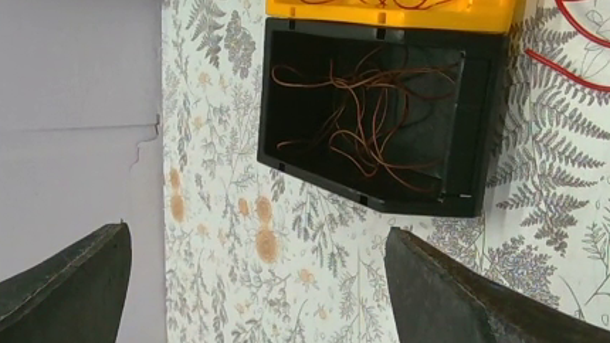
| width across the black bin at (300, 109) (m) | 0.12 |
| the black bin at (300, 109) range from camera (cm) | 47 |
